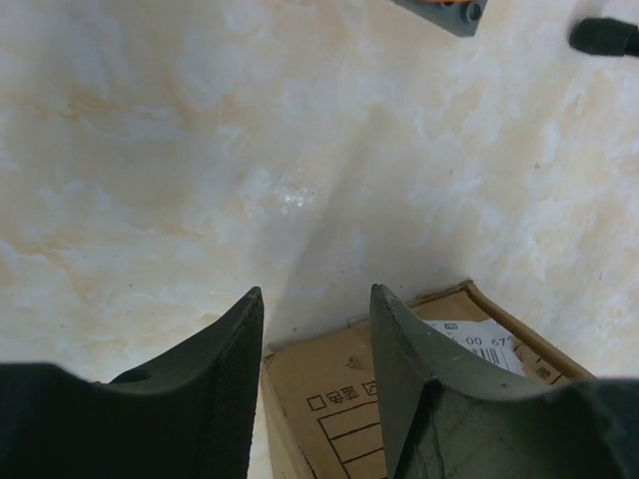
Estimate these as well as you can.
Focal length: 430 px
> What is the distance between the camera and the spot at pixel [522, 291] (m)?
~0.298 metres
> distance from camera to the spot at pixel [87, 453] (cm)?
~3.7 centimetres
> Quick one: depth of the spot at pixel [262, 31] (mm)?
~174 millimetres
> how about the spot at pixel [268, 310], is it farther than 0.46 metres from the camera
no
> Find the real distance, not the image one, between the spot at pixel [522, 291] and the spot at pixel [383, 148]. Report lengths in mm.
~159 millimetres
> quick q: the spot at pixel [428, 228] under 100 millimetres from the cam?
no
